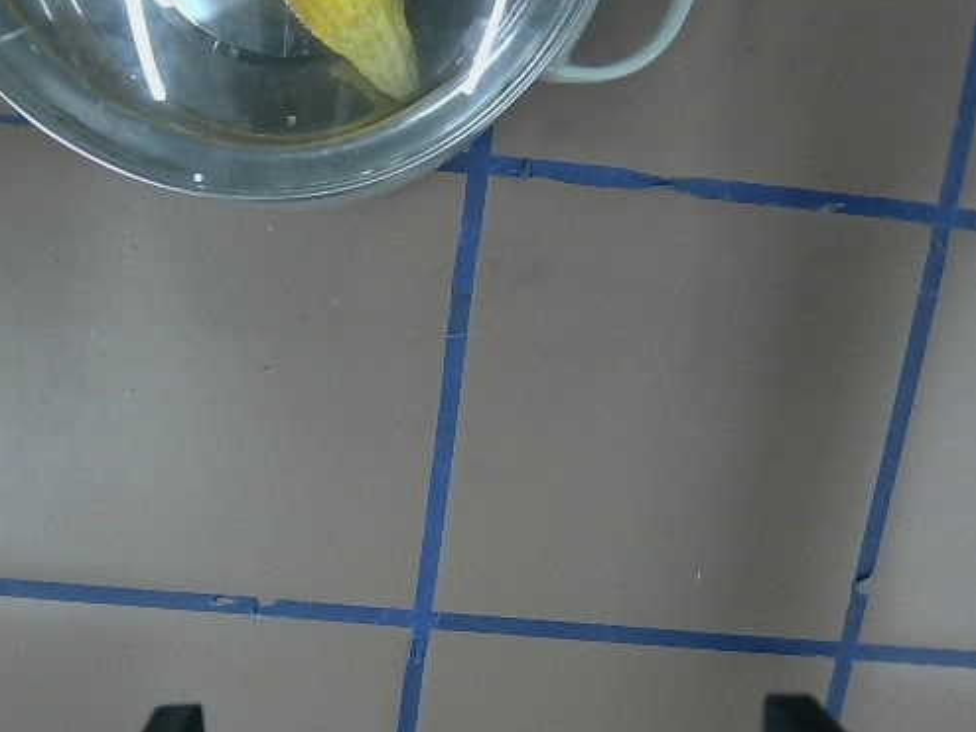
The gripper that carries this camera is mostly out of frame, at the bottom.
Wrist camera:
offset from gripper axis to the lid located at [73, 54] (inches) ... left: 5.5, up: 6.6
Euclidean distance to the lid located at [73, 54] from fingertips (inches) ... 11.7
